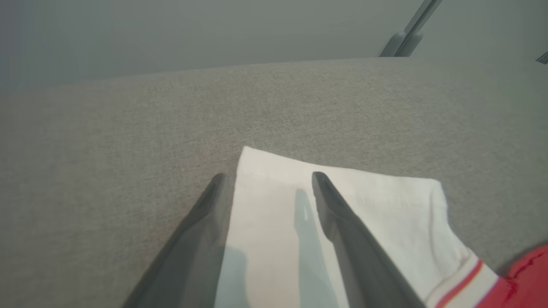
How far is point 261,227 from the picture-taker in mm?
119

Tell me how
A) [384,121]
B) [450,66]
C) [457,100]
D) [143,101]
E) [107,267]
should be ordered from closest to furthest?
[107,267] < [143,101] < [384,121] < [457,100] < [450,66]

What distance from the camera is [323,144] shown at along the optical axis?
0.151m

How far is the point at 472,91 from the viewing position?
0.797ft

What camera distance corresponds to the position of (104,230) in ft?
0.322

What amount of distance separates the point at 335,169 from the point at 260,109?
0.070 m

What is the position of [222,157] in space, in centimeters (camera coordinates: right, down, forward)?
(-3.2, -0.4, 13.0)

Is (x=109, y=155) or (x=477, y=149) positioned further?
(x=477, y=149)

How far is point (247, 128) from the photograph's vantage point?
14.6cm

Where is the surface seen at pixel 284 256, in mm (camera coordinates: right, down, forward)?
(5, 51, 113)

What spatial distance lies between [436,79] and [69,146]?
343mm

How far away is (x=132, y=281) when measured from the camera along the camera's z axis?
0.090m

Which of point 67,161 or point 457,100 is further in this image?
point 457,100

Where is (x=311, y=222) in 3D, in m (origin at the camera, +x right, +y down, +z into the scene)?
(0.022, 0.035, 0.123)

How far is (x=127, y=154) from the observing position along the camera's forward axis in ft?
0.394

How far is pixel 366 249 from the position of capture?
2.58 inches

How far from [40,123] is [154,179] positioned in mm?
85

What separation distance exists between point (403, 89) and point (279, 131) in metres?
0.151

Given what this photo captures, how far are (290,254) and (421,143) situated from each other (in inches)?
5.59

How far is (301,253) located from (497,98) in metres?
0.328

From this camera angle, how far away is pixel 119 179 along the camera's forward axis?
112mm

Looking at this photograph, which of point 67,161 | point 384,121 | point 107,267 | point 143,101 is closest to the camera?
point 107,267
